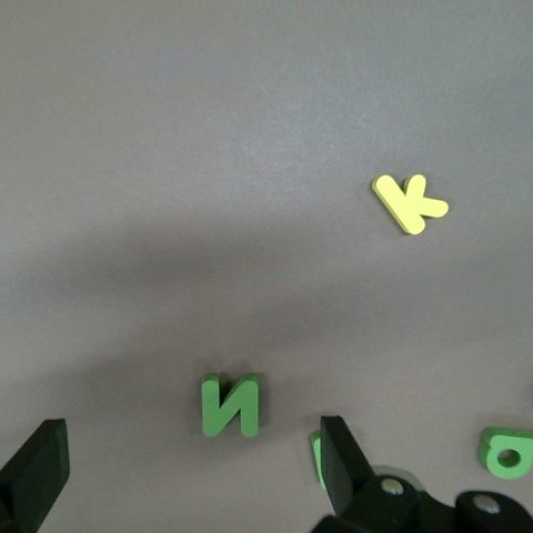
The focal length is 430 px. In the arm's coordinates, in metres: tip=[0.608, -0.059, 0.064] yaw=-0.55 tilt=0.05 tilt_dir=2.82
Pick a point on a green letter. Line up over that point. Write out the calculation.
Green letter: pixel (241, 400)
Spot straight below the gripper: (208, 364)
Error right in the picture ≈ 0.019 m
Error up in the picture ≈ -0.017 m
Picture right, in the arm's axes = (cos(yaw), sin(yaw)) = (cos(-0.55), sin(-0.55)) = (0.853, -0.523)
Picture up, in the arm's axes = (-sin(yaw), cos(yaw)) = (0.523, 0.853)
Move = error right * picture right + error up * picture up = 0.019 * (0.853, -0.523) + (-0.017) * (0.523, 0.853) = (0.007, -0.024) m
Target = tip + move = (0.608, -0.059) + (0.007, -0.024) = (0.615, -0.083) m
Distance to move = sqrt(0.007^2 + (-0.024)^2) = 0.025 m
Lined up before moving (within 0.02 m)? 0.025 >= 0.02, so no
